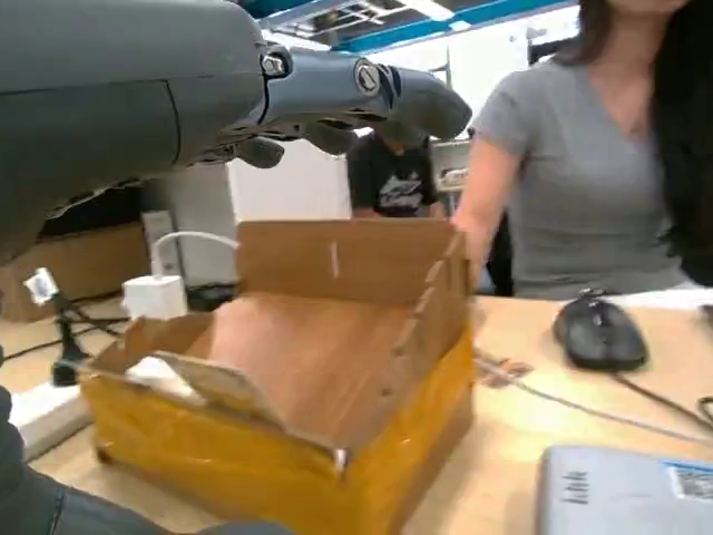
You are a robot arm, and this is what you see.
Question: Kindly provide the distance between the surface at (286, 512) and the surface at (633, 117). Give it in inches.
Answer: roughly 27.8 inches

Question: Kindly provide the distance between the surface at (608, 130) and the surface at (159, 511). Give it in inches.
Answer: roughly 28.3 inches

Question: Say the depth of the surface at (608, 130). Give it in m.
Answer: Approximately 0.693 metres.

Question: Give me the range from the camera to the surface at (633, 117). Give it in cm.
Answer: It's 68.5 centimetres away.

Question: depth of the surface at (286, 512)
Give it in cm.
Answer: 22.4 centimetres, roughly.

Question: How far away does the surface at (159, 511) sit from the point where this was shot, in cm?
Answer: I'd estimate 26.8 centimetres.

